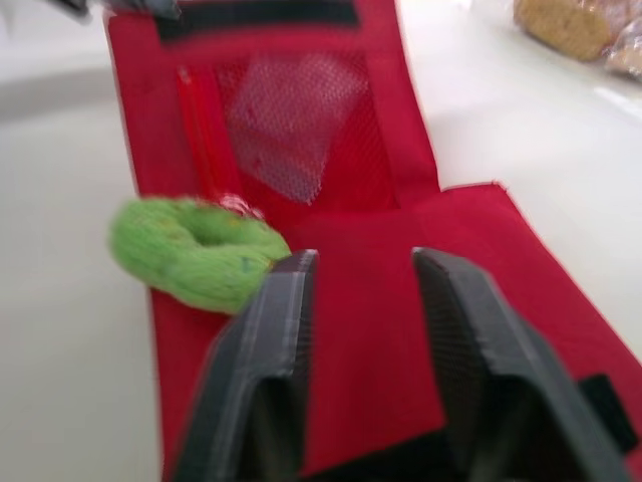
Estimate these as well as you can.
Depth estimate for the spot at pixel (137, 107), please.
About 23.2 cm from the camera.
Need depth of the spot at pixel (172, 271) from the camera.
Roughly 15.3 cm.
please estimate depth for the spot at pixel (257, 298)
Depth: 7.0 cm.
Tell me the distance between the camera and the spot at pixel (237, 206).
18.6 cm or so.
